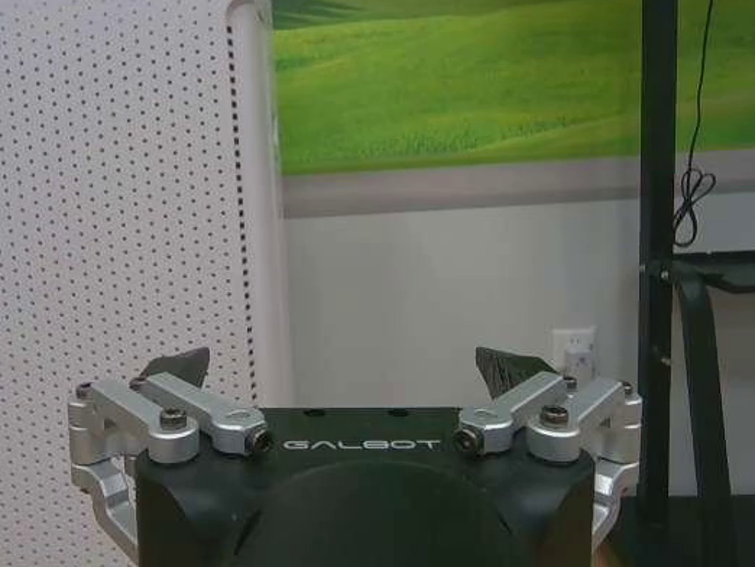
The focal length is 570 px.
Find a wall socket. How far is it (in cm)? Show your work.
Location: (574, 343)
Edge pixels: (553, 355), (593, 355)
Apparent size = 593 − 553 = 40 px
Real size ≈ 7.3 cm
Depth = focal length × real size / apparent size = 570 × 7.3 / 40 = 104.0 cm
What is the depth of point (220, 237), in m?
0.652
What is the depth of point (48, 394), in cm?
67.7
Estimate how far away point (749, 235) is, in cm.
109.6
